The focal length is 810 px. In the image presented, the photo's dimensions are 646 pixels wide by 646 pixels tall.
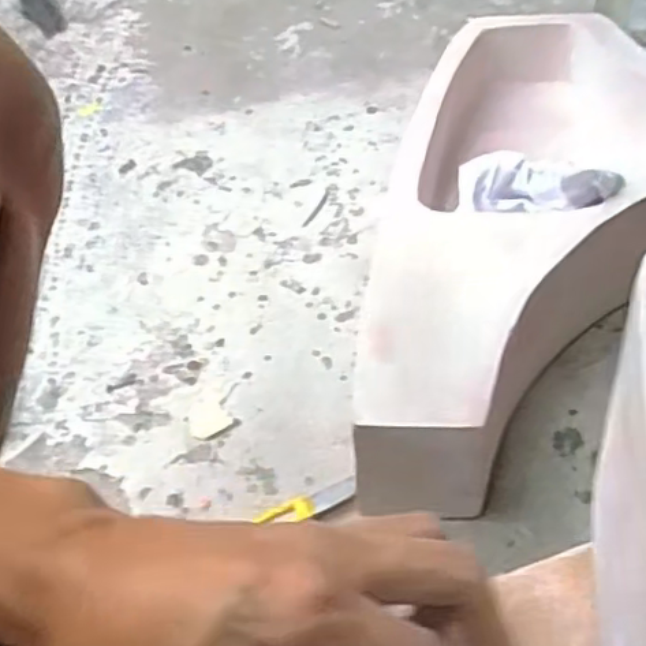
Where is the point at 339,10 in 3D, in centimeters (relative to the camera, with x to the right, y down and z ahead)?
(2.6, -48.9, 123.3)

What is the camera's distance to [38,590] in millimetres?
251

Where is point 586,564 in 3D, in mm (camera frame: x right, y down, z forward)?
(107, 97, 329)

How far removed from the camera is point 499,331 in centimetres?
58.1

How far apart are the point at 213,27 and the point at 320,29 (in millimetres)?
185

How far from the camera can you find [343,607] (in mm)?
239

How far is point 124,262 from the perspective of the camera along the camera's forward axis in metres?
0.889

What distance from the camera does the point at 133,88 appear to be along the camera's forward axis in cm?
113.1

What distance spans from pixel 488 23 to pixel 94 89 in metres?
0.568

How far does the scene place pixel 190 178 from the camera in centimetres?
98.4

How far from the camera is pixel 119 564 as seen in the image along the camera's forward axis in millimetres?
259

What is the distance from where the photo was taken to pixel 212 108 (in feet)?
3.559

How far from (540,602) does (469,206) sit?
43.5cm

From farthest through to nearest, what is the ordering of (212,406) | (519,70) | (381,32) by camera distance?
(381,32), (519,70), (212,406)

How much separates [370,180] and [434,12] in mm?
418

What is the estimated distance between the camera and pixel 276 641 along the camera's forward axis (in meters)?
0.235

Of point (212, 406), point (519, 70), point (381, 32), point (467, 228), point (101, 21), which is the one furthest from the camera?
point (101, 21)

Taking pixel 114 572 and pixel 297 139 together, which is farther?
pixel 297 139

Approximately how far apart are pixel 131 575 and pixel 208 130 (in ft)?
2.818

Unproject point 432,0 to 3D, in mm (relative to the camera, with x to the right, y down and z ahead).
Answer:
(171, -503, 1229)

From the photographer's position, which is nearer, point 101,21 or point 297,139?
point 297,139

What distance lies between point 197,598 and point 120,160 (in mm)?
852

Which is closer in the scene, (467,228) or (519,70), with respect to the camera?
(467,228)
